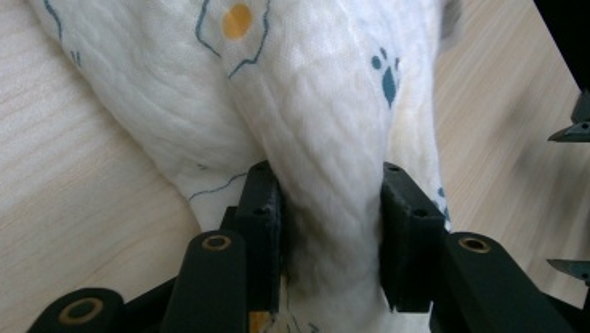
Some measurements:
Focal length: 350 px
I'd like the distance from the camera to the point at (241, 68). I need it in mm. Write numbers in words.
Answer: Ninety-four millimetres.
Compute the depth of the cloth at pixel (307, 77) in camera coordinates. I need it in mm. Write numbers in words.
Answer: Eighty-seven millimetres.
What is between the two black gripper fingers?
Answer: A bunched part of the white patterned cloth is between them.
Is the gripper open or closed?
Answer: The gripper is closed around a fold of fabric.
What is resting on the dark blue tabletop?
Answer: The tabletop is light wood-look, not dark blue; a cloth is on it.
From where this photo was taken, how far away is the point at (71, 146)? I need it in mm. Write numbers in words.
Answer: One hundred twelve millimetres.
